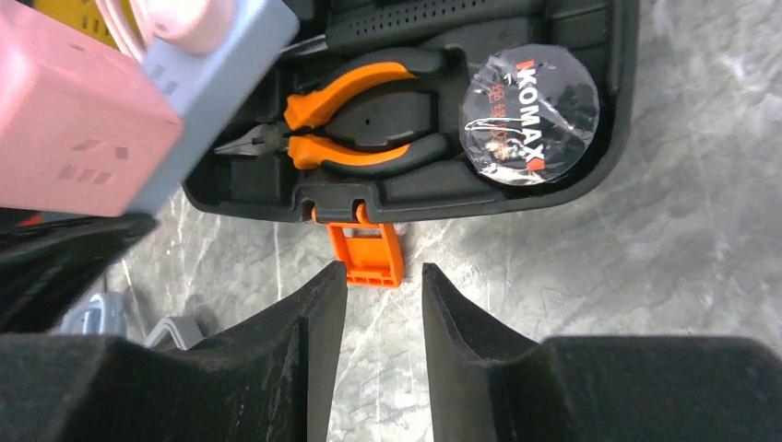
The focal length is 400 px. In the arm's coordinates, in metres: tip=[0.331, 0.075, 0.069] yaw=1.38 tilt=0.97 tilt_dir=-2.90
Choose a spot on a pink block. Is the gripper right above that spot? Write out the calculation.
Pink block: at (90, 123)
Where the gripper would land: (450, 254)
Gap right in the image ≈ -0.093 m
Gap up in the image ≈ 0.054 m
Image right, in the arm's axes = (cos(yaw), sin(yaw)) = (cos(1.38), sin(1.38)) = (0.190, 0.982)
Image up, in the arm's axes = (-sin(yaw), cos(yaw)) = (-0.982, 0.190)
Move = gap right * image right + gap up * image up = -0.093 * (0.190, 0.982) + 0.054 * (-0.982, 0.190) = (-0.071, -0.081) m
Goal = tip + move = (0.331, 0.075) + (-0.071, -0.081) = (0.260, -0.006) m
Distance to move = sqrt((-0.071)^2 + (-0.081)^2) = 0.108 m
Lined up (within 0.02 m)? 0.108 >= 0.02, so no
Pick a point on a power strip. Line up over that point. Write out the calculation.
Power strip: at (207, 83)
Where the gripper would land: (450, 254)
Gap right in the image ≈ -0.081 m
Gap up in the image ≈ 0.078 m
Image right, in the arm's axes = (cos(yaw), sin(yaw)) = (cos(1.38), sin(1.38)) = (0.190, 0.982)
Image up, in the arm's axes = (-sin(yaw), cos(yaw)) = (-0.982, 0.190)
Move = gap right * image right + gap up * image up = -0.081 * (0.190, 0.982) + 0.078 * (-0.982, 0.190) = (-0.092, -0.065) m
Goal = tip + move = (0.331, 0.075) + (-0.092, -0.065) = (0.239, 0.010) m
Distance to move = sqrt((-0.092)^2 + (-0.065)^2) = 0.113 m
Lined up already (within 0.02 m)? 0.113 >= 0.02, so no
